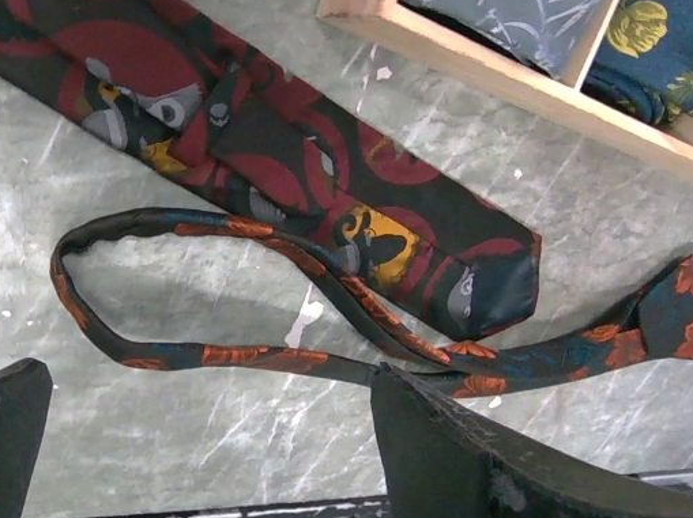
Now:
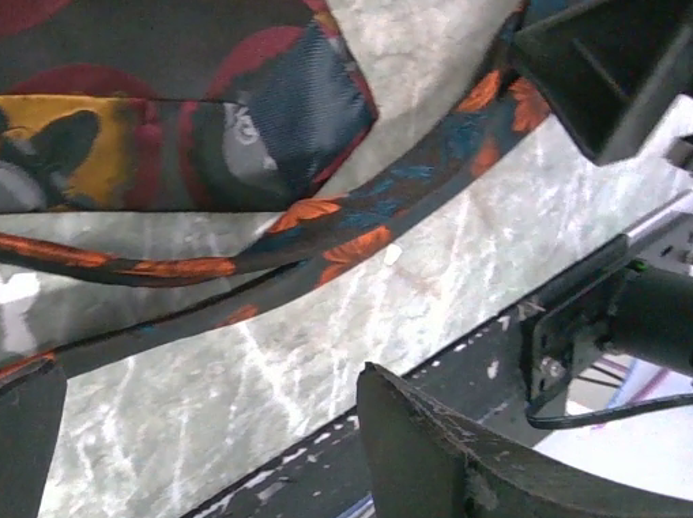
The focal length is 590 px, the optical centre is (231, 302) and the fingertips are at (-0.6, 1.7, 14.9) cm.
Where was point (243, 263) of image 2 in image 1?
[452, 360]
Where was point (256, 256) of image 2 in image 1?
[456, 361]
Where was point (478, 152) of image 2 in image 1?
[582, 367]
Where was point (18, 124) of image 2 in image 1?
[372, 227]
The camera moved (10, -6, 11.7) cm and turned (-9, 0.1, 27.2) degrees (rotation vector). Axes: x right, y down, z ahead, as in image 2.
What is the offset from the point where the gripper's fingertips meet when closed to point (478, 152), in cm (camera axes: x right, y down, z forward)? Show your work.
In image 1: (582, 367)
Lens distortion: small
With the camera's turn undone = (582, 367) rotated by (9, -0.1, -27.2) degrees = (556, 107)
Parallax in x = 556 − 478 = 78 px
Pixels from centre = 556 − 231 = 325 px
Depth = (focal length × move right − pixels from centre × move ahead) ÷ parallax = (590 × 10 − 325 × 11.7) ÷ 78 = (5900 − 3802.5) ÷ 78 = 2097.5 ÷ 78 = 26.9 cm
Right of the camera ≈ 11.4 cm
Down from the camera ≈ -6.9 cm
Offset = (right, down, depth) − fingertips = (11.4, -6.9, 26.9) − (-0.6, 1.7, 14.9) = (12.0, -8.6, 12.0) cm
Between the fingers? no
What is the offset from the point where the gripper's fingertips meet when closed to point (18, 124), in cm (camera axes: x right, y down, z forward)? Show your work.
In image 1: (372, 227)
Lens distortion: small
With the camera's turn undone = (372, 227) rotated by (9, -0.1, -27.2) degrees = (303, 74)
Parallax in x = 303 − 18 = 285 px
Pixels from centre = 303 − 231 = 72 px
Depth = (focal length × move right − pixels from centre × move ahead) ÷ parallax = (590 × 10 − 72 × 11.7) ÷ 285 = (5900 − 842.4) ÷ 285 = 5057.6 ÷ 285 = 17.7 cm
Right of the camera = (x − centre x) × depth ÷ focal length = (18 − 231) × 17.7 ÷ 590 = -6.4 cm
Down from the camera = (y − centre y) × depth ÷ focal length = (124 − 302) × 17.7 ÷ 590 = -5.3 cm
Offset = (right, down, depth) − fingertips = (-6.4, -5.3, 17.7) − (-0.6, 1.7, 14.9) = (-5.8, -7.0, 2.8) cm
Between the fingers? no
